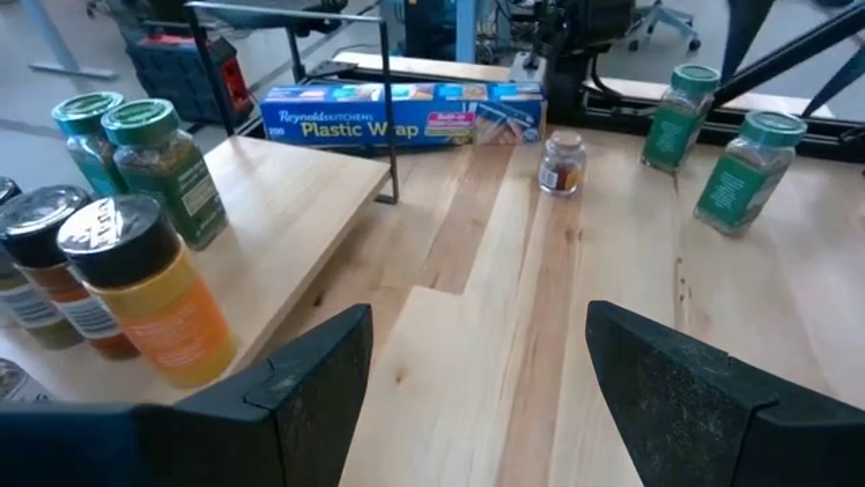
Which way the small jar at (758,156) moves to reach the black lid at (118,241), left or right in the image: left.
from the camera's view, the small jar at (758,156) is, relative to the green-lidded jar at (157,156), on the right.
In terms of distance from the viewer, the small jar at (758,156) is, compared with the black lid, farther.
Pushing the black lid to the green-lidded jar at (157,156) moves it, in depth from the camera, farther
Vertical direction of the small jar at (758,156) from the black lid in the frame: up
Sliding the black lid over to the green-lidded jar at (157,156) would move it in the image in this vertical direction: up.
